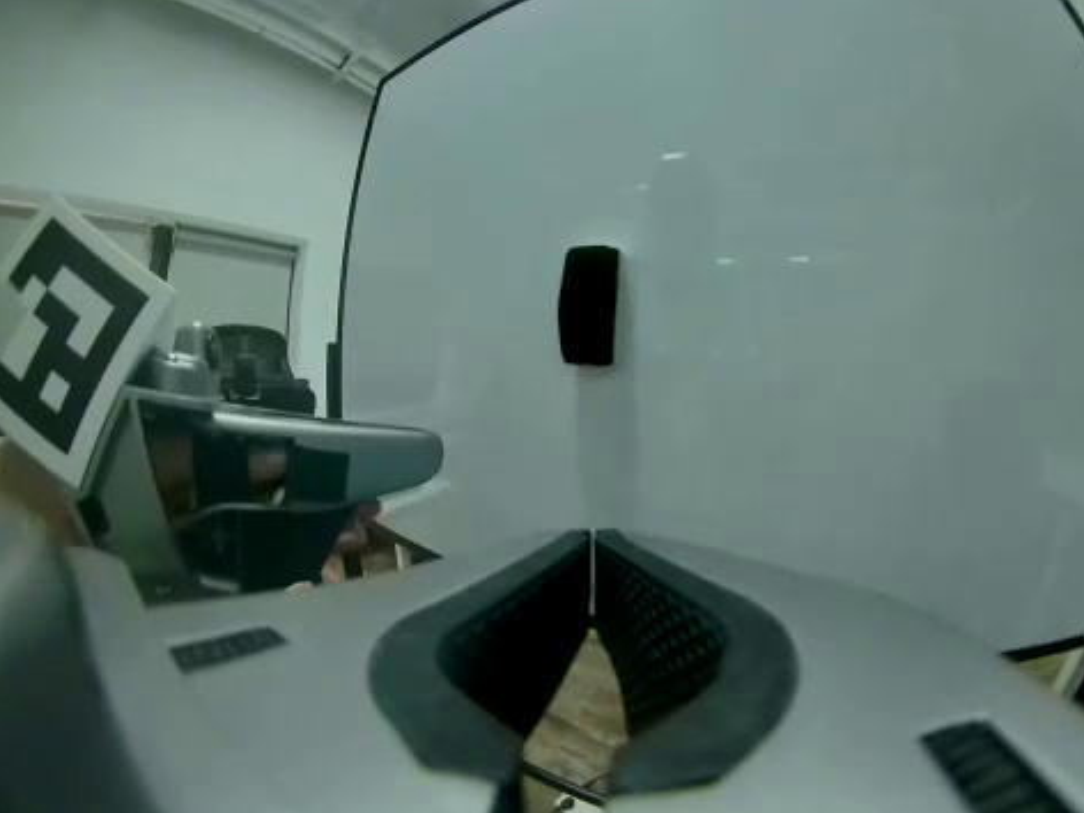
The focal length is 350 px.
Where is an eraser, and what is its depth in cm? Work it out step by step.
Location: (591, 306)
Edge pixels: (589, 246), (589, 366)
Span in the image = 366 - 246 = 120 px
Real span ≈ 11.0 cm
Distance from the camera = focal length · real span / span in the image = 350 · 11.0 / 120 = 32.1 cm
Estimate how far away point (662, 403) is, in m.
0.303
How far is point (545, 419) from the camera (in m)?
0.356
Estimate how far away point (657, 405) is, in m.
0.305
